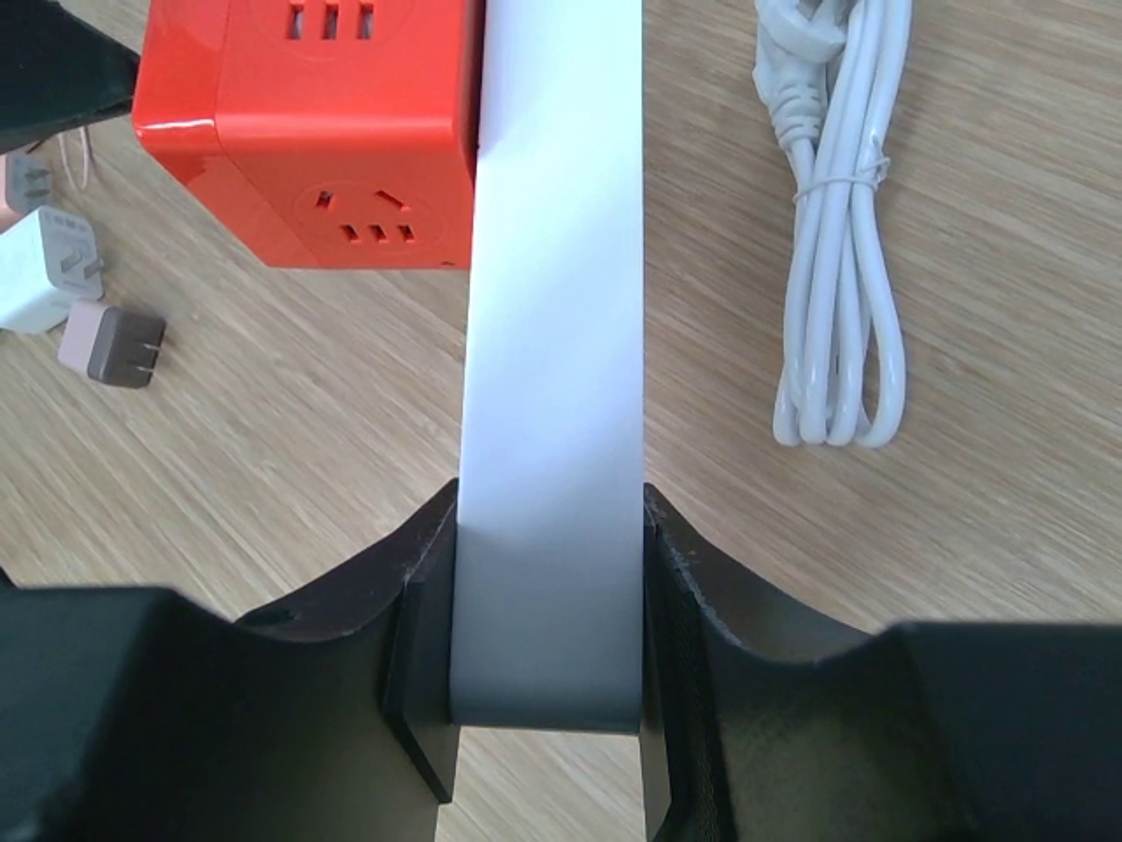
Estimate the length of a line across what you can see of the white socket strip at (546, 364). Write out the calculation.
Real size ≈ 3.1 cm
Edges: (464, 363), (641, 366)
Size in pixels = √((641 - 464)² + (366 - 363)²) = 177 px
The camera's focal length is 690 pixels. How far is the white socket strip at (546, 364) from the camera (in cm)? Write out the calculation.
Depth = focal length · real size / size in pixels = 690 · 3.1 / 177 = 12.1 cm
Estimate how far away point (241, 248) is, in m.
0.364
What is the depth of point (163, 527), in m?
0.366
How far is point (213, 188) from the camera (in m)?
0.134
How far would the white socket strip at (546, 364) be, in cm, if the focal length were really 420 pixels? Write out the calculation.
Depth = focal length · real size / size in pixels = 420 · 3.1 / 177 = 7.4 cm
